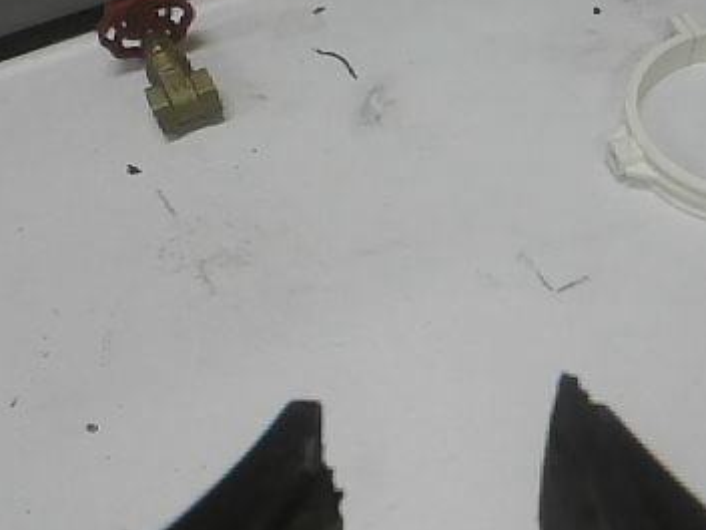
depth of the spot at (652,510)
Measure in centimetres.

about 9.0 centimetres

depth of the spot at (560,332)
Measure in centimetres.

about 43.1 centimetres

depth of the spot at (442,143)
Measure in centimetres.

about 50.4 centimetres

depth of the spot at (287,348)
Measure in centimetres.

about 44.2 centimetres

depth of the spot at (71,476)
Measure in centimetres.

about 41.7 centimetres

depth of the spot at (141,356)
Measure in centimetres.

about 44.7 centimetres

